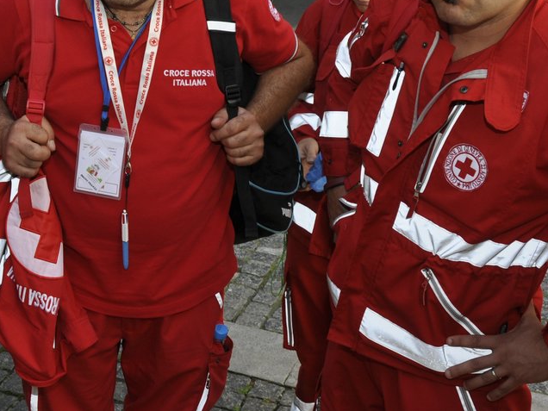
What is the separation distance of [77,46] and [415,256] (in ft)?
3.67

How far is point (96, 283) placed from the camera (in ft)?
9.66

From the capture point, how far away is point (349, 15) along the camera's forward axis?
3.63 meters

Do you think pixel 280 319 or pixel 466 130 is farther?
pixel 280 319

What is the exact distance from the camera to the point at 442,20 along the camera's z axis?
2727 mm

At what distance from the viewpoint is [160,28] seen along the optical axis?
2.84m

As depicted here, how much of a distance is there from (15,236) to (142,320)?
47 cm

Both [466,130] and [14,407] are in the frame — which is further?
[14,407]

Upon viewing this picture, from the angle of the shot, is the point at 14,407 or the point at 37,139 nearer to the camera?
the point at 37,139

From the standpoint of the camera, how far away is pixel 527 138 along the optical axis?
101 inches

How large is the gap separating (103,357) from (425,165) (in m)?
1.13

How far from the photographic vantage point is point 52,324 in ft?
9.36

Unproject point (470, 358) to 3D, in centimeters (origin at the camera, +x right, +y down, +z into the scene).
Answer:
(50, 40, 268)

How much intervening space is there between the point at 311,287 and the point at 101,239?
1002 millimetres

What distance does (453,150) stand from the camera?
8.67 feet

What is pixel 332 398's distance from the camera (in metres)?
3.02

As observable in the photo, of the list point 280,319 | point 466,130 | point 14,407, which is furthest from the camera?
point 280,319

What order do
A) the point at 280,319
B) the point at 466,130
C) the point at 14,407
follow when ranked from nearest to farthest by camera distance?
the point at 466,130 < the point at 14,407 < the point at 280,319

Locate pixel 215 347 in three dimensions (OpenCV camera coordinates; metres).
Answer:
(-0.19, 0.46, 3.19)

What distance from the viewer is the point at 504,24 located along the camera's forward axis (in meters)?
2.68

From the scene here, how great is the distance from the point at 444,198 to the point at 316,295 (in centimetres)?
109

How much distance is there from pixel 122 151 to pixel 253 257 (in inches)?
123

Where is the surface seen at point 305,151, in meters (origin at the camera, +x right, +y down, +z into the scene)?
(0.11, -0.19, 3.53)
